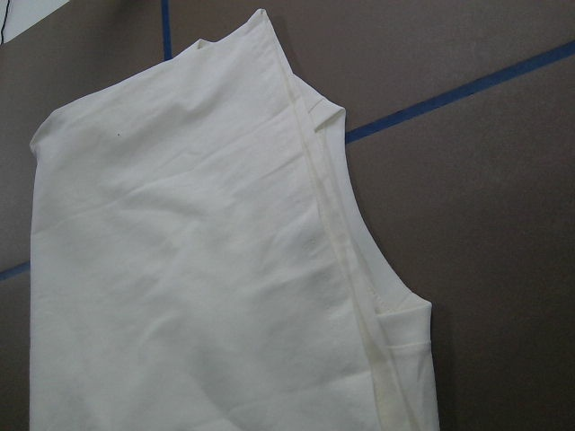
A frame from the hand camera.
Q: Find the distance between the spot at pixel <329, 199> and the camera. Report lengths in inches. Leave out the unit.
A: 12.1
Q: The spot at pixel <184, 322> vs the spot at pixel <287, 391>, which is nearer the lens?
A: spot at pixel <287, 391>
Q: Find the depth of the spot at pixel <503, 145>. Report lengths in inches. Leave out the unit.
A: 10.8
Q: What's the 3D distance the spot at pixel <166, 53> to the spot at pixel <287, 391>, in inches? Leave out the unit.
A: 14.8
